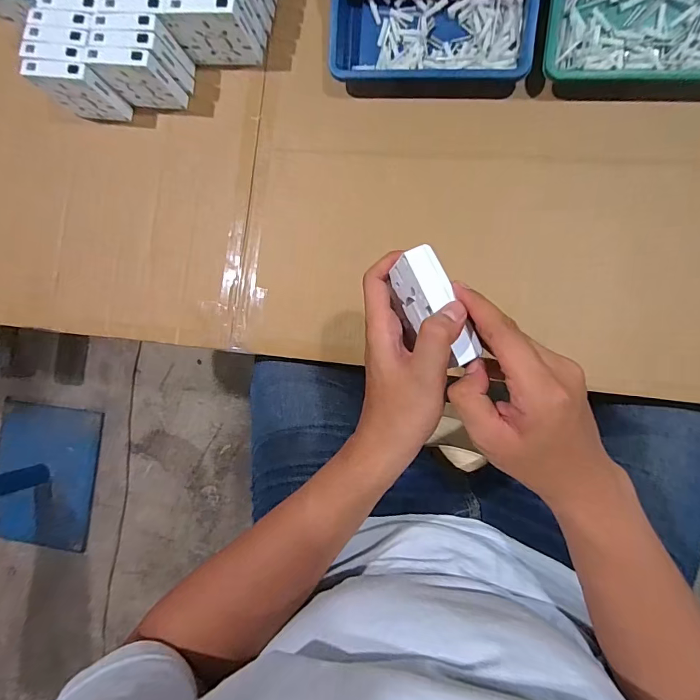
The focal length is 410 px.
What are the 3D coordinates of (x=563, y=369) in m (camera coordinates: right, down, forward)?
(0.130, 0.011, 0.241)

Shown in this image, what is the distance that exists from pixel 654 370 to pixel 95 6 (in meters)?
0.786

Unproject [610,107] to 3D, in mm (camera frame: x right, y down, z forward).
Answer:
(315, -294, 462)

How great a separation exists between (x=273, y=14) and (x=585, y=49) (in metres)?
0.400

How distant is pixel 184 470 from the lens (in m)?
1.336

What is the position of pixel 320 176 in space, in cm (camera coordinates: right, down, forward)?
(-3.7, -22.6, 52.0)

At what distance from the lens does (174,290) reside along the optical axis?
55.4cm

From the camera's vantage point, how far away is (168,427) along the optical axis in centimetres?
136.6

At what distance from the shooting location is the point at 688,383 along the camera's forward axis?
1.395ft

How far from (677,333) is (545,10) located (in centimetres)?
38.7

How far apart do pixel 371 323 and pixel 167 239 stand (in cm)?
39.0

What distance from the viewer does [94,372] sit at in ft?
4.586

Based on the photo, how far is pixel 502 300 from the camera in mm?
490

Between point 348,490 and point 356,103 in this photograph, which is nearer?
point 348,490

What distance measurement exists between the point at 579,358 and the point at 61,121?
2.540 ft

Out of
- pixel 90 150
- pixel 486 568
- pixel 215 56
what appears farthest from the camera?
pixel 90 150

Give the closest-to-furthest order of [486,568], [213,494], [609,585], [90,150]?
1. [609,585]
2. [486,568]
3. [90,150]
4. [213,494]

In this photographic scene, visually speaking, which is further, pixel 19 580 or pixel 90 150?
pixel 19 580

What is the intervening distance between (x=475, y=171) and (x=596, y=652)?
49.4 centimetres

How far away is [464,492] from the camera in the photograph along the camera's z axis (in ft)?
1.423

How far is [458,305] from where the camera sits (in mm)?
267

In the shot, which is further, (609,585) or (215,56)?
(215,56)

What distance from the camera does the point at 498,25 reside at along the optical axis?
452 millimetres
